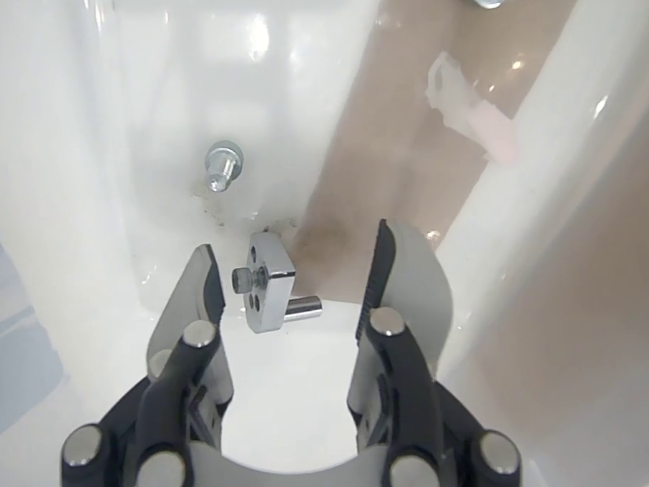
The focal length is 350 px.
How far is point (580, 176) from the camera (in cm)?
13.6
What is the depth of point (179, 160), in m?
0.121
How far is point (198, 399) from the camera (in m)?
0.076
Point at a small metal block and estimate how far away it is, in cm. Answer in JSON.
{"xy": [267, 293], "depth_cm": 12.7}
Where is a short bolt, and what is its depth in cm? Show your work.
Location: (222, 165)
Edge pixels: (223, 140), (223, 190)
Size in the image = 190 - 140 = 50 px
Real size ≈ 1.7 cm
Distance from the camera = focal length × real size / size in the image = 350 × 1.7 / 50 = 11.9 cm
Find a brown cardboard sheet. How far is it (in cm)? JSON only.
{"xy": [408, 99], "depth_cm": 11.6}
